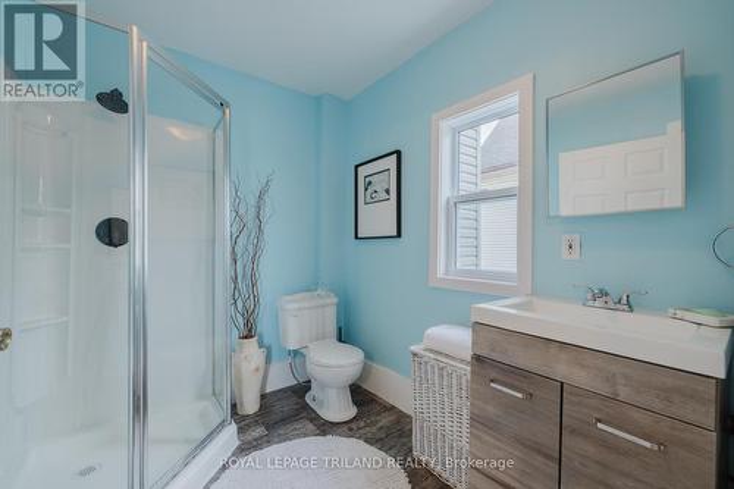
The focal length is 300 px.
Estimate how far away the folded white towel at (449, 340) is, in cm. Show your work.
Endpoints: (423, 334), (471, 345)
True size ≈ 25.3 cm
Size in the image = √((471 − 423)² + (345 − 334)²) = 49 px
Distance from the camera = focal length × true size / size in the image = 300 × 25.3 / 49 = 154.9 cm
